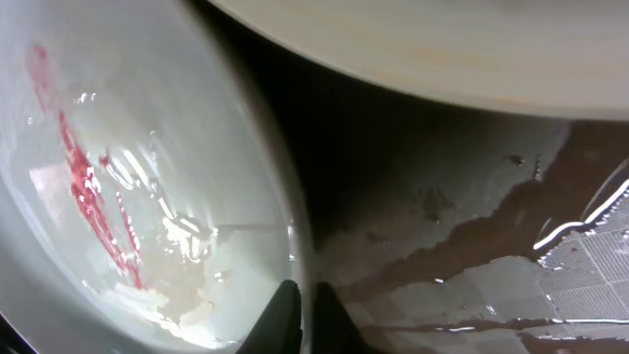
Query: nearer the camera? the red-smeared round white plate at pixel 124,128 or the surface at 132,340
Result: The red-smeared round white plate at pixel 124,128
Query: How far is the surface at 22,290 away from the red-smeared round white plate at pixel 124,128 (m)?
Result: About 0.113 metres
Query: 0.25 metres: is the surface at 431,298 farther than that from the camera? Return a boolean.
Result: False
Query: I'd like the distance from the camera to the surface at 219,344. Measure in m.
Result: About 0.139 metres
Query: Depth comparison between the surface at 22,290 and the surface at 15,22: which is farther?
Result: The surface at 22,290
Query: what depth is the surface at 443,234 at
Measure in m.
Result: About 0.089 metres
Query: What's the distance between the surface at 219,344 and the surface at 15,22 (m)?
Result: About 0.133 metres
